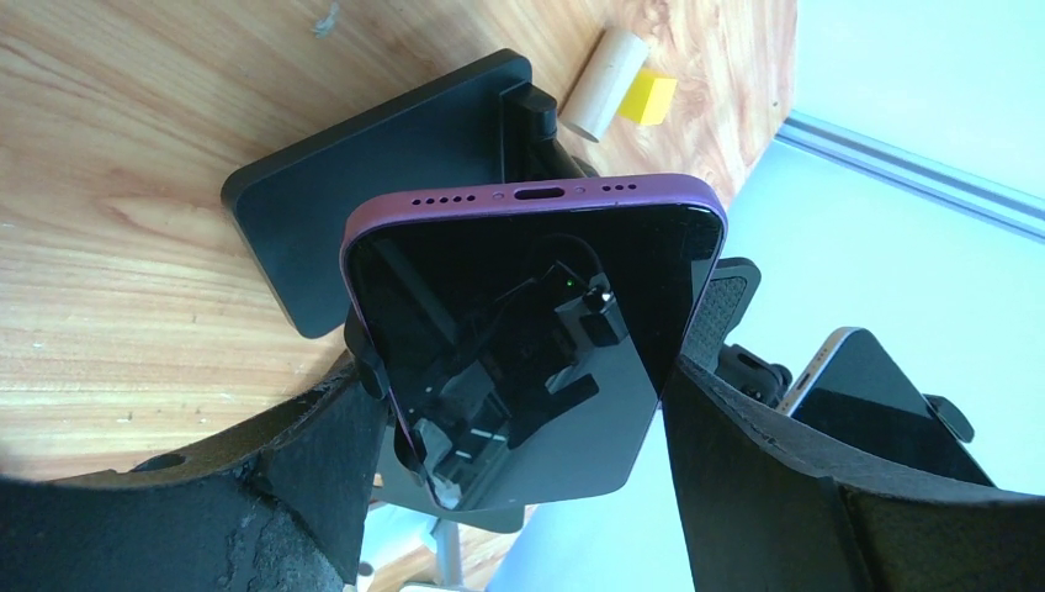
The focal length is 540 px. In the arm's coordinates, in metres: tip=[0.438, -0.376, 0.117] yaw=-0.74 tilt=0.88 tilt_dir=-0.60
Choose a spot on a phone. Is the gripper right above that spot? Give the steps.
Phone: pixel (520, 280)
Where the gripper would land: (527, 363)
Gap right in the image: about -0.011 m
Gap up in the image: about 0.044 m
Image right, in the arm's axes = (cos(yaw), sin(yaw)) = (cos(-0.74), sin(-0.74)) = (0.738, -0.674)
Image up, in the arm's axes = (-sin(yaw), cos(yaw)) = (0.674, 0.738)
Move = gap right * image right + gap up * image up = -0.011 * (0.738, -0.674) + 0.044 * (0.674, 0.738) = (0.022, 0.040) m
New position = tip + move = (0.438, -0.376) + (0.022, 0.040) = (0.460, -0.336) m
Distance to move = sqrt(0.022^2 + 0.040^2) = 0.046 m
Lined up (within 0.02 m)? 0.046 >= 0.02, so no
